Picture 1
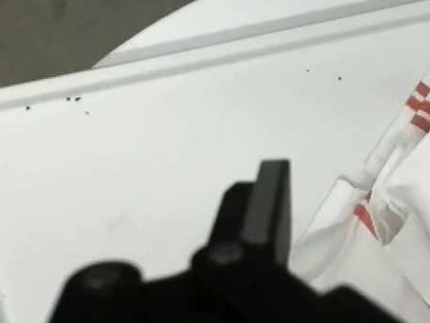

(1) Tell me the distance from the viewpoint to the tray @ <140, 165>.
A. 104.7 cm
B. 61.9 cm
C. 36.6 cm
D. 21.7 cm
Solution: B
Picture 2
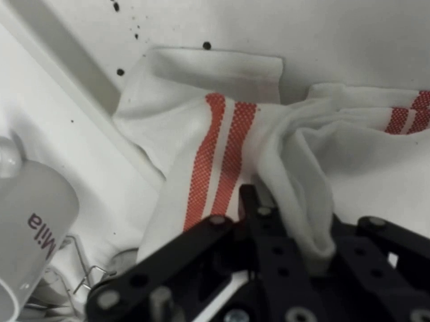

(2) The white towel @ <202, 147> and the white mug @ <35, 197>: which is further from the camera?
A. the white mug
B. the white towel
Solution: A
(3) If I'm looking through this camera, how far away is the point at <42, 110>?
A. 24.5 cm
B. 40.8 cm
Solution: A
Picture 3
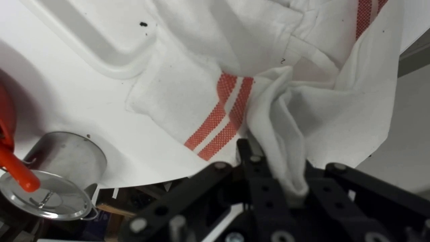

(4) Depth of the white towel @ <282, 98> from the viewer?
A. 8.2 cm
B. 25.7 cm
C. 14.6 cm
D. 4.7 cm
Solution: C
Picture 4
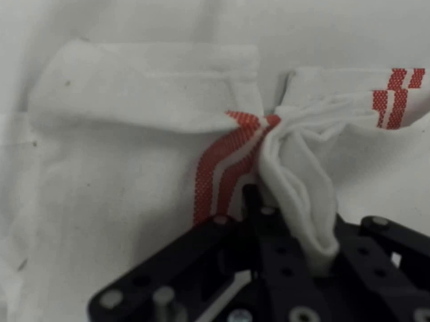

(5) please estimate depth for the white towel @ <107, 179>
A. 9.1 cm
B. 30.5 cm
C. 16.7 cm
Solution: C
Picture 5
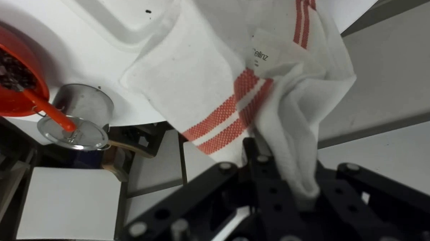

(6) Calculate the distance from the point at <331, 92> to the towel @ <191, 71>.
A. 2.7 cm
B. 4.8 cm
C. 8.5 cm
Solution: C
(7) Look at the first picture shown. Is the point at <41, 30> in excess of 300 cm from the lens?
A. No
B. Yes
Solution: A
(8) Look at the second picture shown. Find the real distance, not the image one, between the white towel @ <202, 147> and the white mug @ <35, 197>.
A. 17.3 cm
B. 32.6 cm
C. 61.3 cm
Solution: A
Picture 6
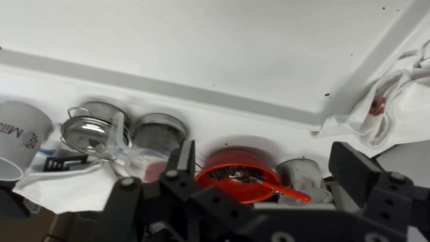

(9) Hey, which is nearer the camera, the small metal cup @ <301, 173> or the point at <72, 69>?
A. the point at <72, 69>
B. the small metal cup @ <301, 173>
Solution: A
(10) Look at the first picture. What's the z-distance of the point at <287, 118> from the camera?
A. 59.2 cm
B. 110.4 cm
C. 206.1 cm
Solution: A
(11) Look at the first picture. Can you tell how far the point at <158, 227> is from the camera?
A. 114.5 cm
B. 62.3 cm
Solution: B
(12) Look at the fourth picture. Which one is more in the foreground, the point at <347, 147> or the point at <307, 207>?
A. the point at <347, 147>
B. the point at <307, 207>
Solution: B
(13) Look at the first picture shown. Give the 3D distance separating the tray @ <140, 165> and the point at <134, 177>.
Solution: 1.2 cm
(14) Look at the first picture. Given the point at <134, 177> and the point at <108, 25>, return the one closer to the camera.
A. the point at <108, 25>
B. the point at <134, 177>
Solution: B
